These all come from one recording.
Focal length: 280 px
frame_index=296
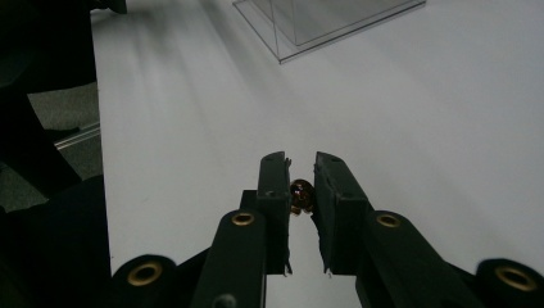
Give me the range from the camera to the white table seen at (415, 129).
around 22.3 cm

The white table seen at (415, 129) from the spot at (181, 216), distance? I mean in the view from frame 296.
around 19.6 cm

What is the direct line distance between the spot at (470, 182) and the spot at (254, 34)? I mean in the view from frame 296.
around 26.9 cm

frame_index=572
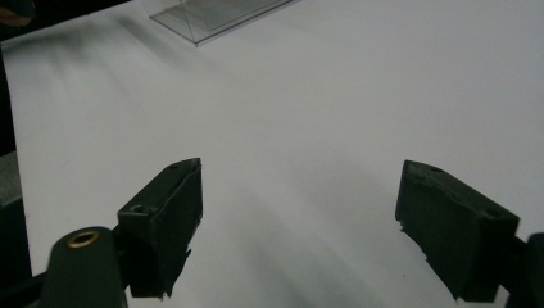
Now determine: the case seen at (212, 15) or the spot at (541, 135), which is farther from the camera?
the case seen at (212, 15)

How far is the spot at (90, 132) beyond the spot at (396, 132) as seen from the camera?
around 5.5 cm

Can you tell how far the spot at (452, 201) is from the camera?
around 7.2 cm

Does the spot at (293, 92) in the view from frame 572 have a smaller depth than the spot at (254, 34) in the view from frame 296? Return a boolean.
true

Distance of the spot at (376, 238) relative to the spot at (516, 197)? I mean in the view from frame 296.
around 18.0 cm

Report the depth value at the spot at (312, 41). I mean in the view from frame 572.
around 28.8 cm

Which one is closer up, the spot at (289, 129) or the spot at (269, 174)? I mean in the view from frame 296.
the spot at (269, 174)

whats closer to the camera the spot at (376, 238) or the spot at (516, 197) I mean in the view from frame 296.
the spot at (376, 238)

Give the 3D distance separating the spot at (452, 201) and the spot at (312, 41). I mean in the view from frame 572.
around 25.1 cm

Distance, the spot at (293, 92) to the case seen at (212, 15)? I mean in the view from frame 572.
around 20.6 cm

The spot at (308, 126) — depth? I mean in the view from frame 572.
around 19.9 cm

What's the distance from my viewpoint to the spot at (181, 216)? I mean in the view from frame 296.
around 21.1 cm

